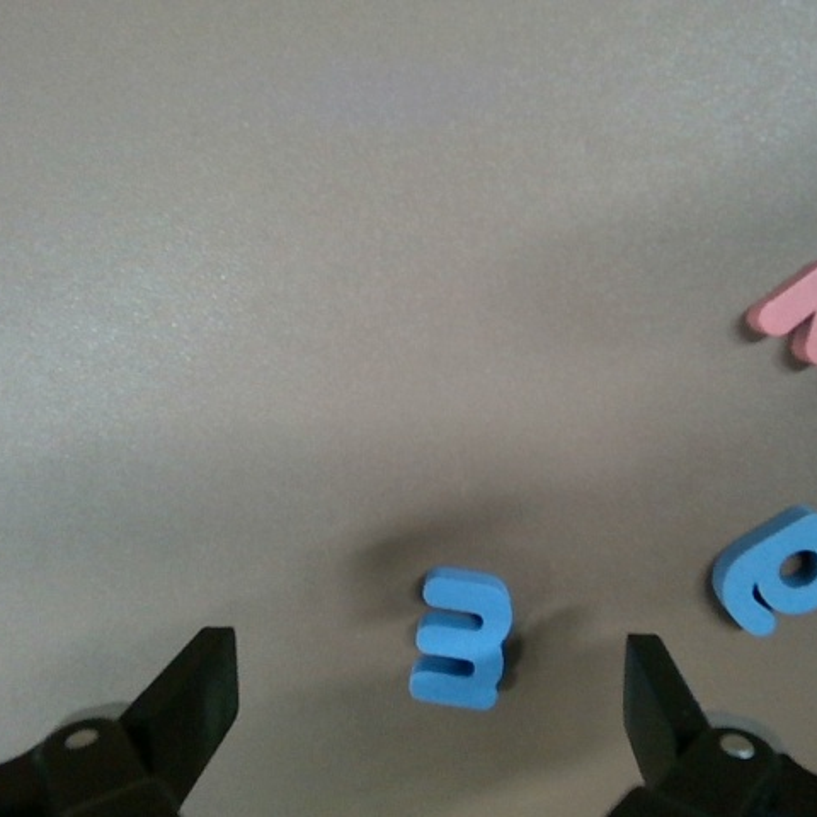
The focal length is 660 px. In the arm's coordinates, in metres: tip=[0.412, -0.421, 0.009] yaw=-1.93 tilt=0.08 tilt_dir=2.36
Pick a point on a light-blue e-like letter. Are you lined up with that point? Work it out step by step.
Light-blue e-like letter: pixel (465, 640)
Where the gripper would land: (435, 643)
Gap right in the picture ≈ 0.008 m
Gap up in the picture ≈ 0.001 m
Picture right, in the arm's axes = (cos(yaw), sin(yaw)) = (cos(-1.93), sin(-1.93)) = (-0.352, -0.936)
Picture up, in the arm's axes = (-sin(yaw), cos(yaw)) = (0.936, -0.352)
Move = gap right · picture right + gap up · picture up = 0.008 · (-0.352, -0.936) + 0.001 · (0.936, -0.352) = (-0.002, -0.008) m
Target = tip + move = (0.412, -0.421) + (-0.002, -0.008) = (0.410, -0.429) m
Length of the move = √((-0.002)² + (-0.008)²) = 0.008 m
Lined up (within 0.02 m)? 0.008 < 0.02, so yes
